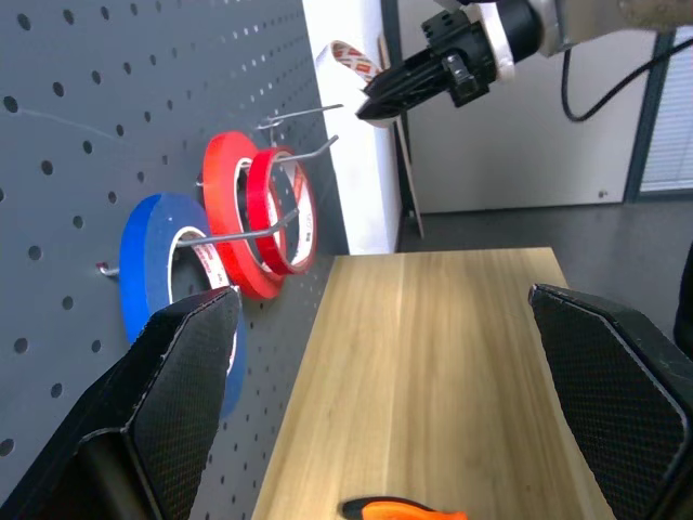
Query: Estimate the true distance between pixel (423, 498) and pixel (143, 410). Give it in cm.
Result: about 30.5 cm
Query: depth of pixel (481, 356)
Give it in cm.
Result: about 41.4 cm
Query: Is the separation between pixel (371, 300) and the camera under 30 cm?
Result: no
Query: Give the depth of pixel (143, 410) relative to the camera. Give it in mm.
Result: about 61 mm
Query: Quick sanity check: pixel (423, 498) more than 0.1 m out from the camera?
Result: yes
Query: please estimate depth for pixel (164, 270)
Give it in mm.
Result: about 191 mm
